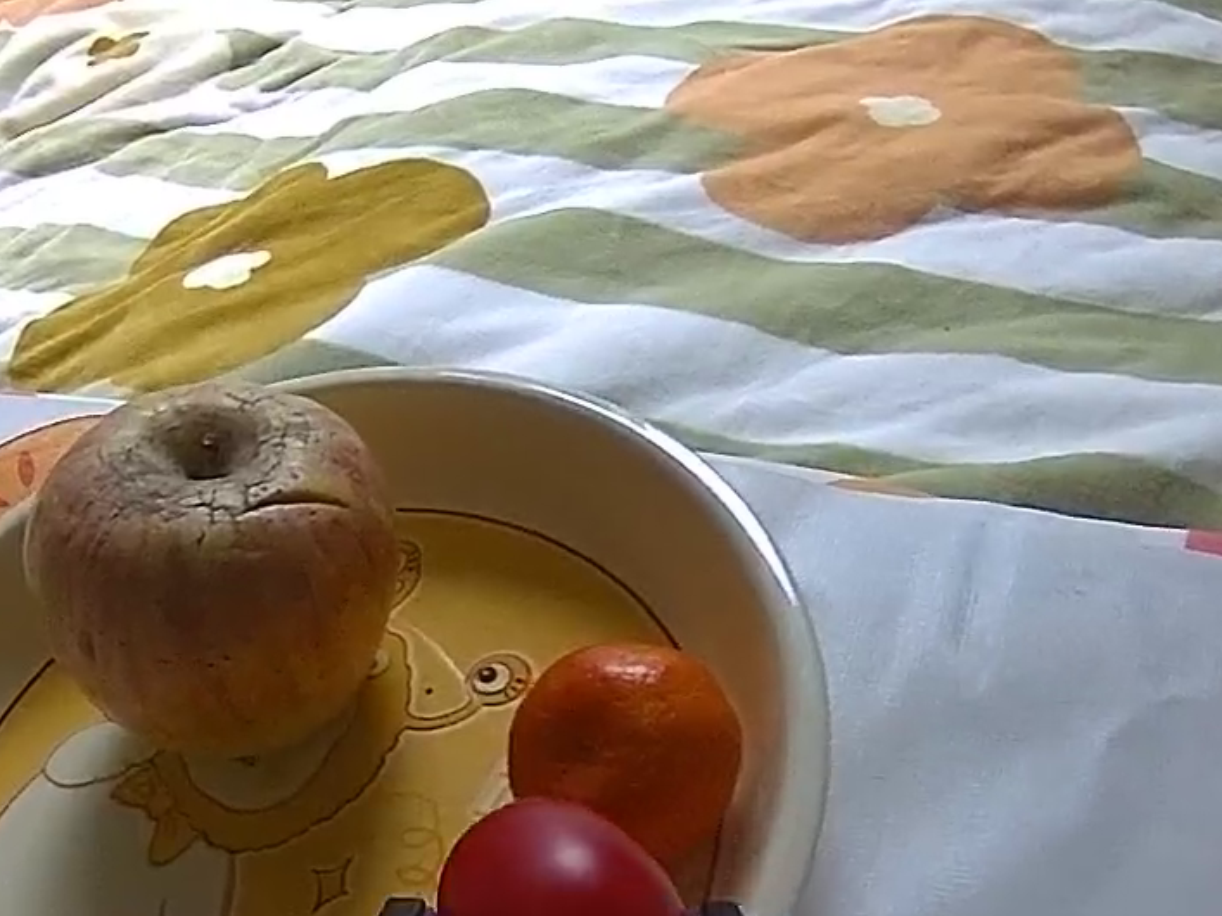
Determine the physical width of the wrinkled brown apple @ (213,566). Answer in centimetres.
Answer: 6.6
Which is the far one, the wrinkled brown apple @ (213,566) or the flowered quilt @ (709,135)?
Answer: flowered quilt
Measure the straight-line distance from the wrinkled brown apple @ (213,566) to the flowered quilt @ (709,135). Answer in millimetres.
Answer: 605
